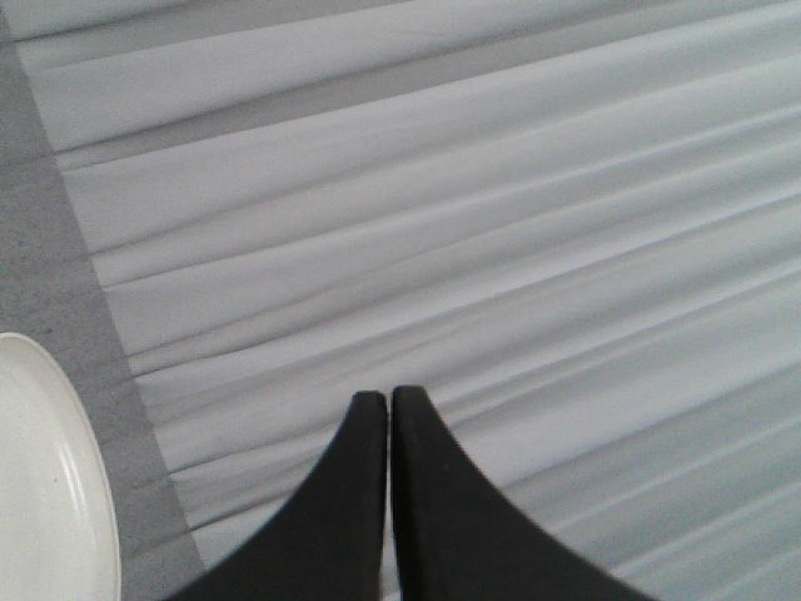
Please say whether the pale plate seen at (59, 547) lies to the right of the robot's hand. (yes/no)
no
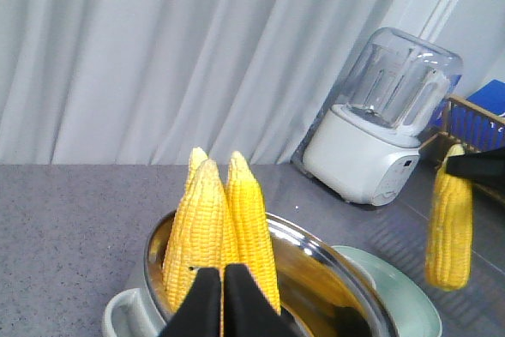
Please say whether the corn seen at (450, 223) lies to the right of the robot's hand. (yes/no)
yes
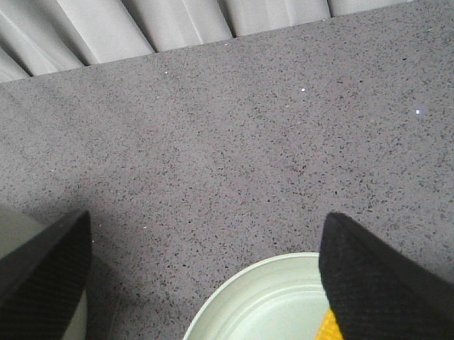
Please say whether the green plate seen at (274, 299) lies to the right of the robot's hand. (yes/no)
yes
